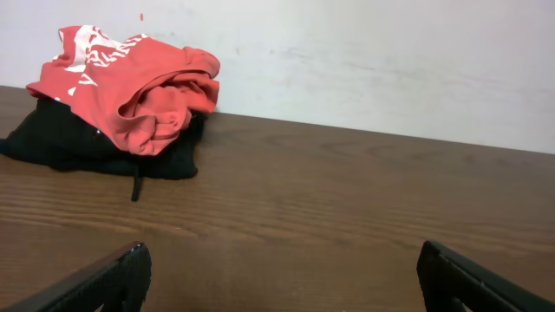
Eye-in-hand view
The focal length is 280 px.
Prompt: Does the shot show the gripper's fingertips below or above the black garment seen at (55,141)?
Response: Below.

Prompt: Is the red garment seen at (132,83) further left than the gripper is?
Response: Yep.

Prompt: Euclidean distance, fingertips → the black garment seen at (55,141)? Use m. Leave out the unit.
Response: 0.362

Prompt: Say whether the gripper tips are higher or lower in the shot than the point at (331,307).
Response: Higher.

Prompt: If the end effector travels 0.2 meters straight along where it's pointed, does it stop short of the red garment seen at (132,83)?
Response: Yep.

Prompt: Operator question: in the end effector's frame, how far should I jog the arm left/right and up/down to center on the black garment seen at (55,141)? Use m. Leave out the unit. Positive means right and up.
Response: -0.268, -0.059

